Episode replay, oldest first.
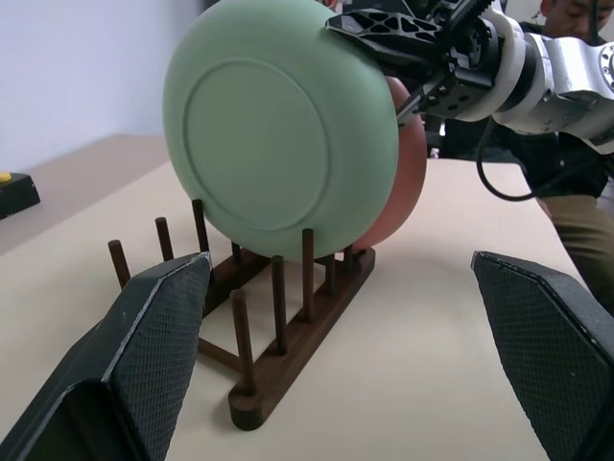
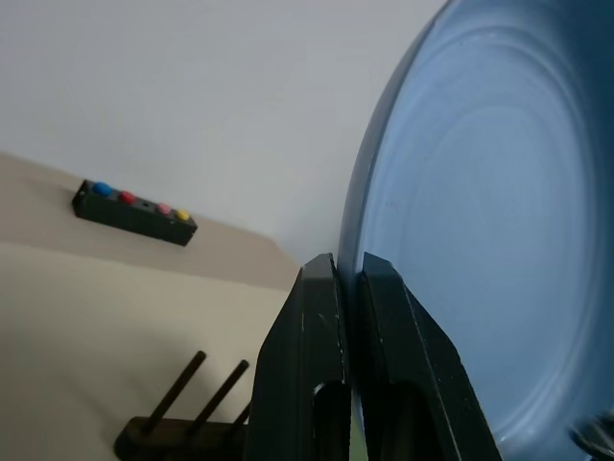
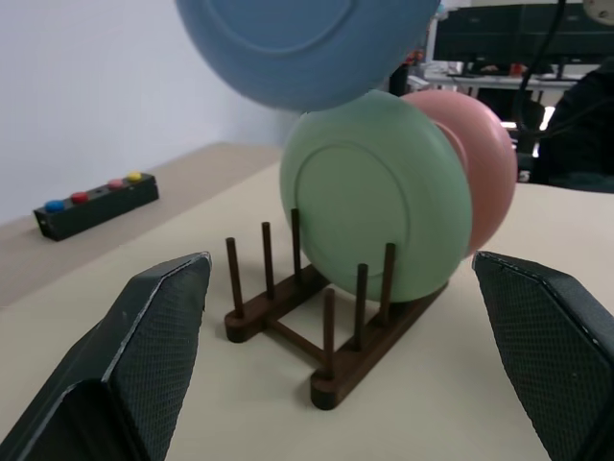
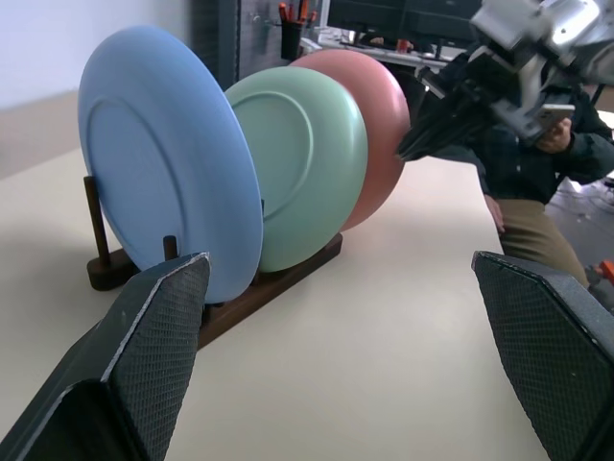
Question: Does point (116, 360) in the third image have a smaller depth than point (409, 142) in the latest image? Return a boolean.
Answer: True

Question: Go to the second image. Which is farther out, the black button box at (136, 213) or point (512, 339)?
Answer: black button box at (136, 213)

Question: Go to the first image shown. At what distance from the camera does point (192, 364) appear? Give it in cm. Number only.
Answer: 8.7

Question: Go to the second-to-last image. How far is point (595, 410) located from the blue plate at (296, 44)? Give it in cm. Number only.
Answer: 21.1

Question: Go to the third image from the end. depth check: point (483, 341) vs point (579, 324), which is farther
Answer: point (579, 324)

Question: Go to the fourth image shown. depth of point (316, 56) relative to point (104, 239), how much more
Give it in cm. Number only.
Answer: 5.4

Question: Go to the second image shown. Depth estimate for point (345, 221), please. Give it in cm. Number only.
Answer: 8.9

